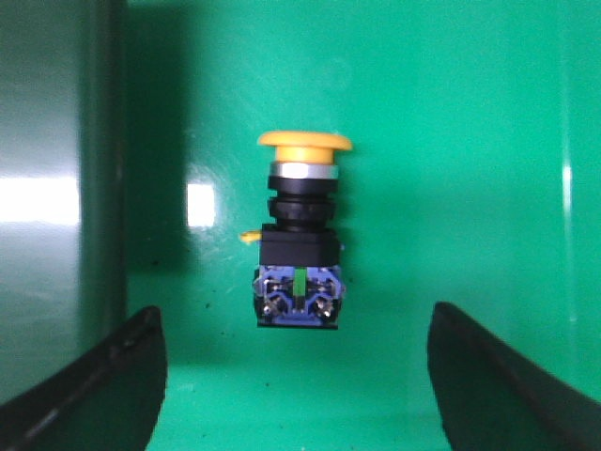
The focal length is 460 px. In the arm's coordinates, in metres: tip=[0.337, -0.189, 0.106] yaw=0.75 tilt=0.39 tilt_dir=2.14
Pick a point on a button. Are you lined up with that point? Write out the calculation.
Button: pixel (299, 246)
Going straight down, the gripper lands at: (295, 298)
Offset right in the image ≈ 0.003 m
Offset up in the image ≈ 0.021 m
Image right, in the arm's axes = (cos(yaw), sin(yaw)) = (cos(0.75), sin(0.75)) = (0.732, 0.682)
Image up, in the arm's axes = (-sin(yaw), cos(yaw)) = (-0.682, 0.732)
Move = offset right * image right + offset up * image up = 0.003 * (0.732, 0.682) + 0.021 * (-0.682, 0.732) = (-0.012, 0.017) m
Goal = tip + move = (0.337, -0.189) + (-0.012, 0.017) = (0.325, -0.172) m
Distance to move = sqrt((-0.012)^2 + 0.017^2) = 0.021 m
Lined up (within 0.02 m)? 0.021 >= 0.02, so no
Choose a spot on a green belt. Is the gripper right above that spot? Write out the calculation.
Green belt: pixel (451, 141)
Going straight down, the gripper lands at: (295, 298)
Offset right in the image ≈ 0.080 m
Offset up in the image ≈ 0.068 m
Image right, in the arm's axes = (cos(yaw), sin(yaw)) = (cos(0.75), sin(0.75)) = (0.732, 0.682)
Image up, in the arm's axes = (-sin(yaw), cos(yaw)) = (-0.682, 0.732)
Move = offset right * image right + offset up * image up = 0.080 * (0.732, 0.682) + 0.068 * (-0.682, 0.732) = (0.012, 0.104) m
Goal = tip + move = (0.337, -0.189) + (0.012, 0.104) = (0.349, -0.085) m
Distance to move = sqrt(0.012^2 + 0.104^2) = 0.105 m
Lined up (within 0.02 m)? 0.105 >= 0.02, so no
